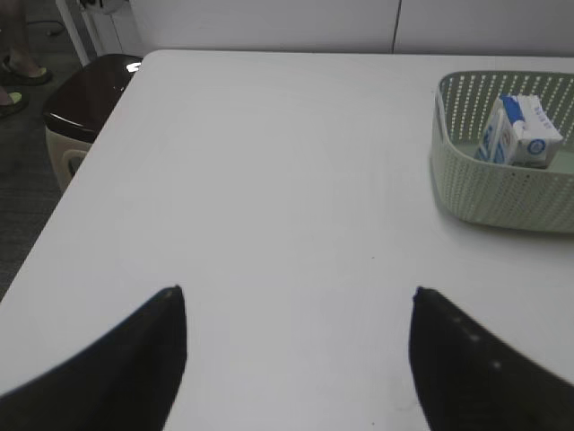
Relative to the jaws, the side-to-side position of the basket @ (x=501, y=193) is one hundred seventy-three millimetres right.
To grasp the milk @ (x=523, y=132), the jaws have to slide right.
The fingertips would come level with the milk @ (x=523, y=132) after a forward move of two hundred sixty-nine millimetres.
Projected onto the approach axis, the distance from the fingertips to the basket @ (x=501, y=193) comes to two hundred forty-seven millimetres.
